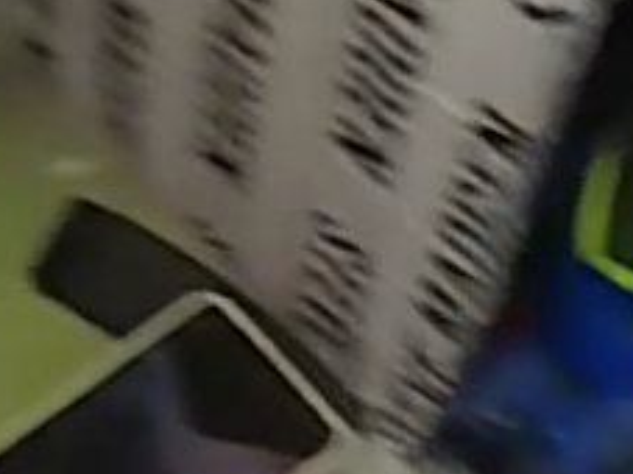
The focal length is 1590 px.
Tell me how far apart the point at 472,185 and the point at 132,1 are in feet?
0.565

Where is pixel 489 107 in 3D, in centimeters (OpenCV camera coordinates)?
(4.5, -3.4, 41.7)

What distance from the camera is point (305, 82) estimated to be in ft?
1.609

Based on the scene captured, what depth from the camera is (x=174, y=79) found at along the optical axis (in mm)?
562

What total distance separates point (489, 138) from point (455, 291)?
6.4 cm

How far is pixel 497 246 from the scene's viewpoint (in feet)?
1.475

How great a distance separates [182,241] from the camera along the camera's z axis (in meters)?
0.598

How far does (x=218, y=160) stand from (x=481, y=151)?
14.9cm

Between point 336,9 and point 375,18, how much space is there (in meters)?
0.020

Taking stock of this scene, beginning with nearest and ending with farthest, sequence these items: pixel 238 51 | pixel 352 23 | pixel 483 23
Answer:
pixel 483 23, pixel 352 23, pixel 238 51

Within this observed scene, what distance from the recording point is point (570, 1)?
37.5 centimetres

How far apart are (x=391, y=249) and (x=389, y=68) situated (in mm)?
63

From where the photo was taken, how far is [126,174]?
0.612 meters

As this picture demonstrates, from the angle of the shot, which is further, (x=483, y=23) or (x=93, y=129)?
(x=93, y=129)

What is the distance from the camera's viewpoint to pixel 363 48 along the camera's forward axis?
0.454 m

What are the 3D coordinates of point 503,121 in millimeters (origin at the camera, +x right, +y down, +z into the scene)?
(49, -30, 418)

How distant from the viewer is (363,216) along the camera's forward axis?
1.614 feet

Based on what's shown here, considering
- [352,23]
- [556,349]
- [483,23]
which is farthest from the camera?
[556,349]

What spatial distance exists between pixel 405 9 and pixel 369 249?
0.309ft

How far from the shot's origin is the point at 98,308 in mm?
572

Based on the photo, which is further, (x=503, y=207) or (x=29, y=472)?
(x=29, y=472)

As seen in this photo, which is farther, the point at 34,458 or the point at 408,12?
the point at 34,458

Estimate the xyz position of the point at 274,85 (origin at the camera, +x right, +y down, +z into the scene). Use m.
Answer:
(-0.013, -0.048, 0.506)
